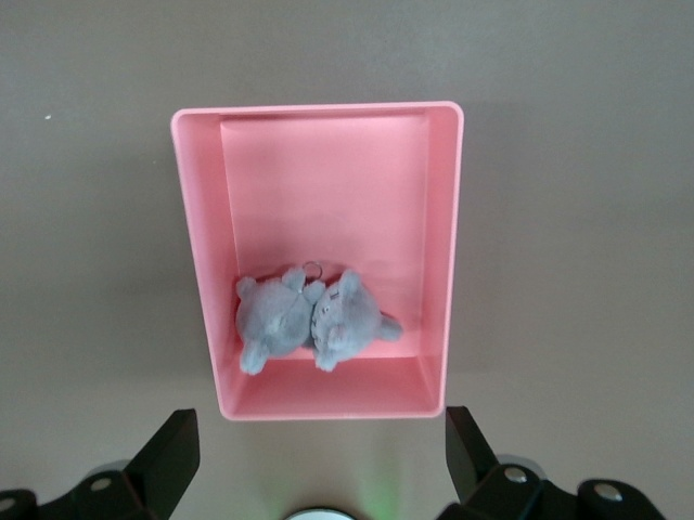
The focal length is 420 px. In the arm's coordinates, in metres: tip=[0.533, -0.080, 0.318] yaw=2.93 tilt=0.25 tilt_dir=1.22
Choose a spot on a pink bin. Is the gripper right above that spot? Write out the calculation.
Pink bin: pixel (341, 186)
Spot straight below the gripper: (347, 210)
Error right in the image ≈ -0.007 m
Error up in the image ≈ 0.027 m
Image right, in the arm's axes = (cos(yaw), sin(yaw)) = (cos(2.93), sin(2.93)) = (-0.978, 0.210)
Image up, in the arm's axes = (-sin(yaw), cos(yaw)) = (-0.210, -0.978)
Move = error right × image right + error up × image up = -0.007 × (-0.978, 0.210) + 0.027 × (-0.210, -0.978) = (0.001, -0.028) m
New position = tip + move = (0.533, -0.080) + (0.001, -0.028) = (0.534, -0.108) m
Distance to move = √(0.001² + (-0.028)²) = 0.028 m
Lined up (within 0.02 m)? 0.028 ≥ 0.02, so no
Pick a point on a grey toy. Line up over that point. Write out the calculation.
Grey toy: pixel (275, 308)
Spot straight below the gripper: (347, 210)
Error right in the image ≈ -0.075 m
Error up in the image ≈ -0.092 m
Image right, in the arm's axes = (cos(yaw), sin(yaw)) = (cos(2.93), sin(2.93)) = (-0.978, 0.210)
Image up, in the arm's axes = (-sin(yaw), cos(yaw)) = (-0.210, -0.978)
Move = error right × image right + error up × image up = -0.075 × (-0.978, 0.210) + (-0.092) × (-0.210, -0.978) = (0.093, 0.074) m
New position = tip + move = (0.533, -0.080) + (0.093, 0.074) = (0.626, -0.006) m
Distance to move = √(0.093² + 0.074²) = 0.119 m
Already lined up (within 0.02 m)? 0.119 ≥ 0.02, so no
